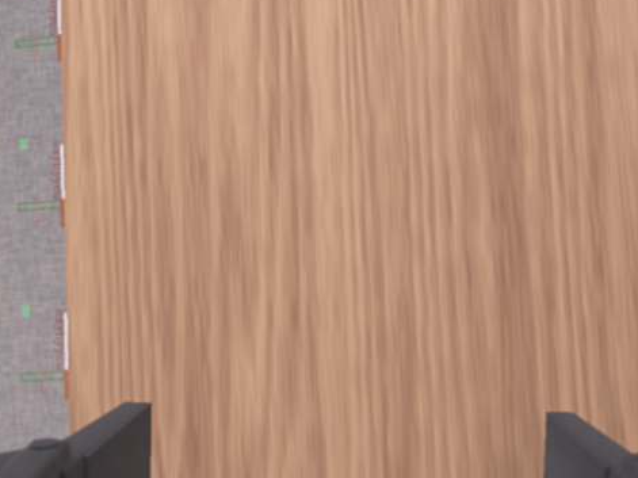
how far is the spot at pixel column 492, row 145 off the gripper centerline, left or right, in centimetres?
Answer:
Right by 10.4 cm
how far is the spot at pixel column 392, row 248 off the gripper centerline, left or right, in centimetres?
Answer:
Right by 3.0 cm
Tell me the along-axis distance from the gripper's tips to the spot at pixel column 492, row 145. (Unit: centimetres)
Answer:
32.6 cm
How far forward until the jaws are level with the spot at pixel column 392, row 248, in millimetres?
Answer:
327 mm
